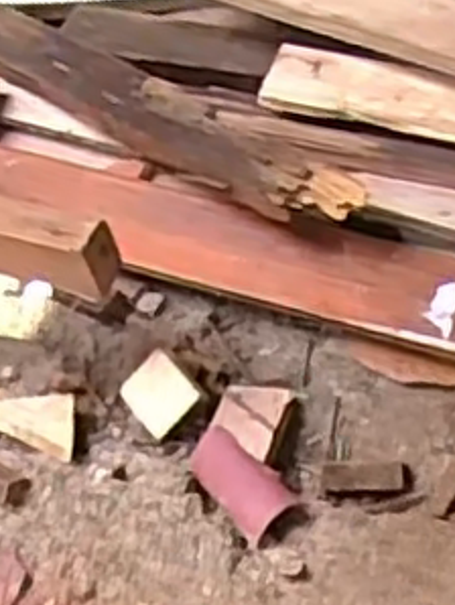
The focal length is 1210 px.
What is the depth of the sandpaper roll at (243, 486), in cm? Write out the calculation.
Edges: (203, 433), (275, 521)
Actual size ≈ 8.5 cm
Apparent size = sqrt((275 - 203)^2 + (521 - 433)^2) = 114 px
Distance from the camera = focal length * actual size / apparent size = 1210 * 8.5 / 114 = 90.2 cm
